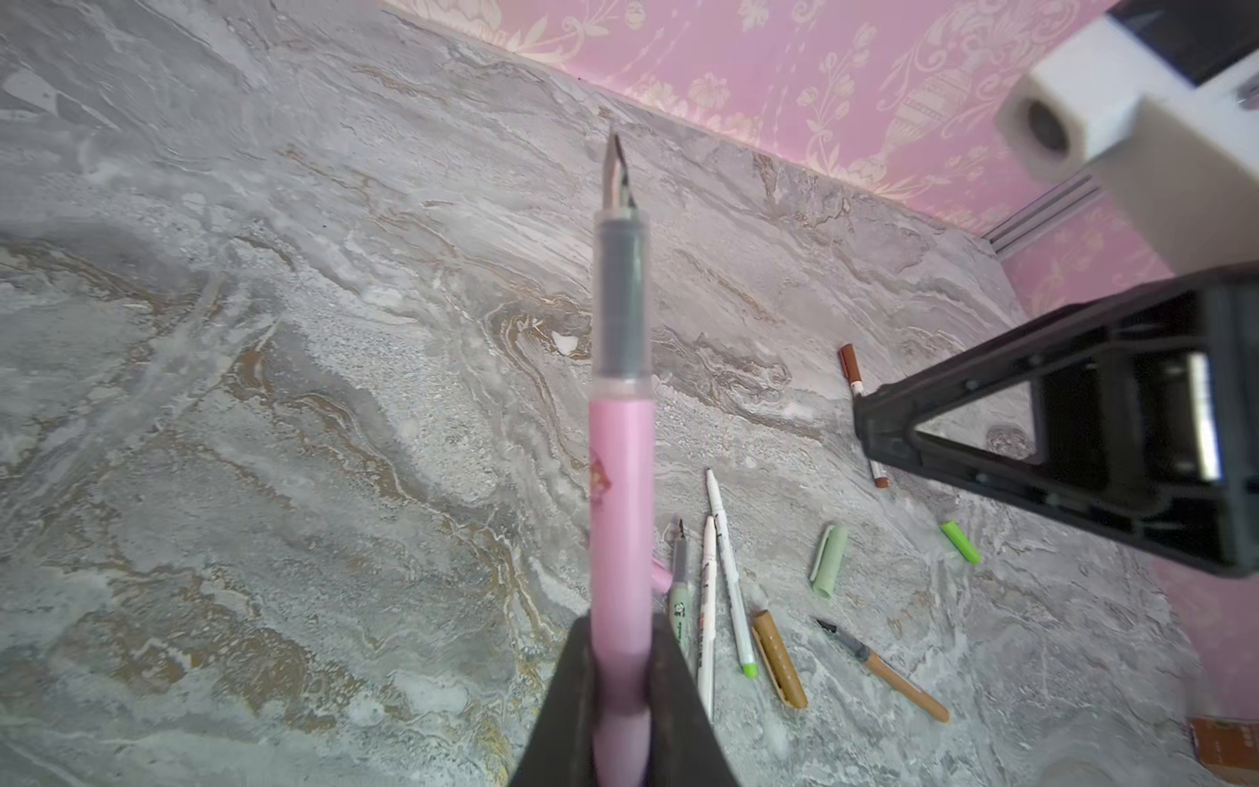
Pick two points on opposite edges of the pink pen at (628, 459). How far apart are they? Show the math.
Real size ≈ 1.1 cm
Edges: (590, 459), (652, 459)
Size in pixels = 652 − 590 = 62 px
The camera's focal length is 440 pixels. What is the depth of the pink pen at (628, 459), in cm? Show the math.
Depth = focal length × real size / size in pixels = 440 × 1.1 / 62 = 7.8 cm
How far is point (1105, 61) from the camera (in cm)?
12.1
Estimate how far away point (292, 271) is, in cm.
29.0
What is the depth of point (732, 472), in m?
0.356
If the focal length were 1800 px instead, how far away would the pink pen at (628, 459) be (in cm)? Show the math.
Depth = focal length × real size / size in pixels = 1800 × 1.1 / 62 = 31.9 cm
